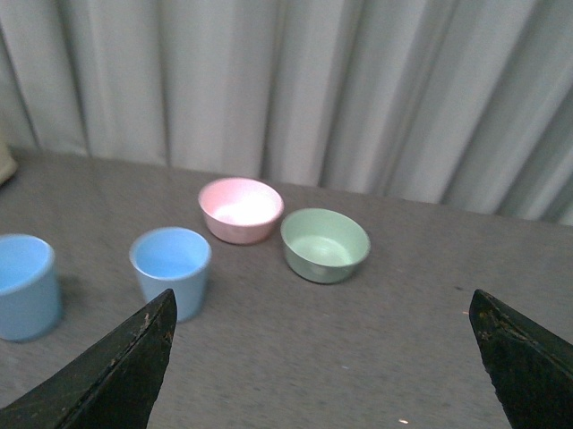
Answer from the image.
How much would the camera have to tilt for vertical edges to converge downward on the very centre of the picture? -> 55 deg
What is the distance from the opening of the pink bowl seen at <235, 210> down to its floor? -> 4.5 centimeters
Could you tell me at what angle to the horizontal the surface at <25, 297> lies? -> 81 deg
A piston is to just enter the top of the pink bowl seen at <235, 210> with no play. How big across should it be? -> 11.7 centimeters
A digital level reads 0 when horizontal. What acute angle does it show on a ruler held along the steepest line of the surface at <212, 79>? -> 88 deg
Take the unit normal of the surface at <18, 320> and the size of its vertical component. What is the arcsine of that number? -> 9 deg
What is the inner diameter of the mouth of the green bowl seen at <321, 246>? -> 11.4 centimeters
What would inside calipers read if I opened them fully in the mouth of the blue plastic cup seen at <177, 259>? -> 7.0 centimeters
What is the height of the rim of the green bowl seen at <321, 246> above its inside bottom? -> 4.4 centimeters
